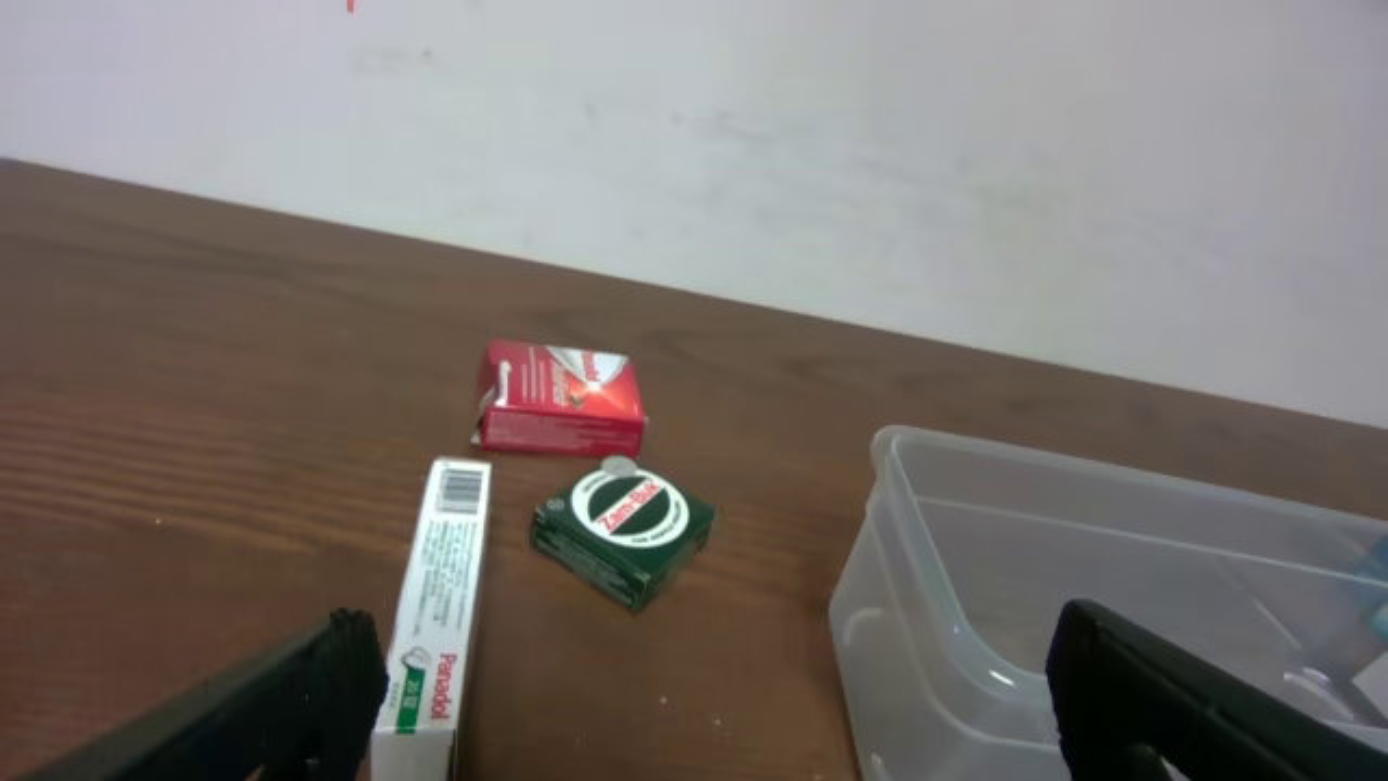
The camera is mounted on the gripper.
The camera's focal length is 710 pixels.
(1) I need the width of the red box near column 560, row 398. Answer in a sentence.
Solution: My estimate is 88 mm.
